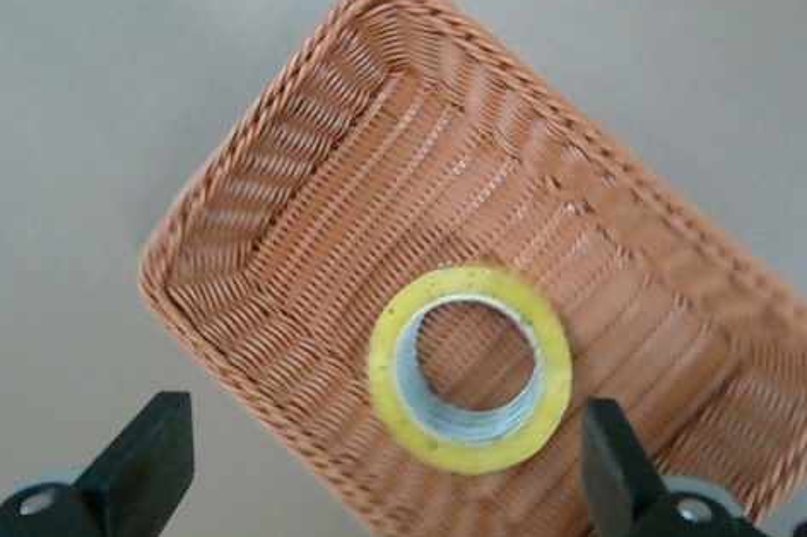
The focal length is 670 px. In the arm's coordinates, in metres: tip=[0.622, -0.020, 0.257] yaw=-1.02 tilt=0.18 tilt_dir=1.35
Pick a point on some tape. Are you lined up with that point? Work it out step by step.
Tape: pixel (464, 440)
Where the gripper would land: (467, 296)
Error right in the image ≈ 0.001 m
Error up in the image ≈ -0.073 m
Image right, in the arm's axes = (cos(yaw), sin(yaw)) = (cos(-1.02), sin(-1.02)) = (0.523, -0.852)
Image up, in the arm's axes = (-sin(yaw), cos(yaw)) = (0.852, 0.523)
Move = error right · image right + error up · image up = 0.001 · (0.523, -0.852) + (-0.073) · (0.852, 0.523) = (-0.062, -0.039) m
Goal = tip + move = (0.622, -0.020) + (-0.062, -0.039) = (0.560, -0.059) m
Length of the move = √((-0.062)² + (-0.039)²) = 0.073 m
Lined up (within 0.02 m)? 0.073 ≥ 0.02, so no
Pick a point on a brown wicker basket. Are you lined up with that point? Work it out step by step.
Brown wicker basket: pixel (407, 149)
Where the gripper would land: (467, 296)
Error right in the image ≈ -0.035 m
Error up in the image ≈ 0.092 m
Image right, in the arm's axes = (cos(yaw), sin(yaw)) = (cos(-1.02), sin(-1.02)) = (0.523, -0.852)
Image up, in the arm's axes = (-sin(yaw), cos(yaw)) = (0.852, 0.523)
Move = error right · image right + error up · image up = -0.035 · (0.523, -0.852) + 0.092 · (0.852, 0.523) = (0.060, 0.078) m
Goal = tip + move = (0.622, -0.020) + (0.060, 0.078) = (0.682, 0.058) m
Length of the move = √(0.060² + 0.078²) = 0.098 m
Lined up (within 0.02 m)? 0.098 ≥ 0.02, so no
